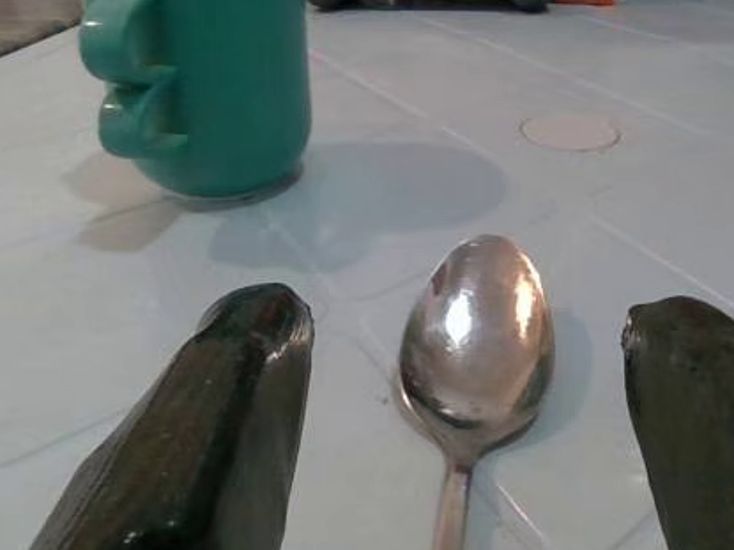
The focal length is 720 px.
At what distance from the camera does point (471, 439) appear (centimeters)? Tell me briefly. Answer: In camera coordinates, point (471, 439) has a depth of 17 centimeters.
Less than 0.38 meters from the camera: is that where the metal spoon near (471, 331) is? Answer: Yes.
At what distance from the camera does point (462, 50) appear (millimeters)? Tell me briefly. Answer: From the viewpoint of this photo, point (462, 50) is 454 millimeters away.
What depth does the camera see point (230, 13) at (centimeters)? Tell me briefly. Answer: Along the camera's viewing axis, point (230, 13) is 24 centimeters out.
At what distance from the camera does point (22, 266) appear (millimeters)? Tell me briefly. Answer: Point (22, 266) is at a depth of 250 millimeters.
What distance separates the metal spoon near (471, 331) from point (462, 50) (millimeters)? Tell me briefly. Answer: The metal spoon near (471, 331) and point (462, 50) sit about 321 millimeters from each other.
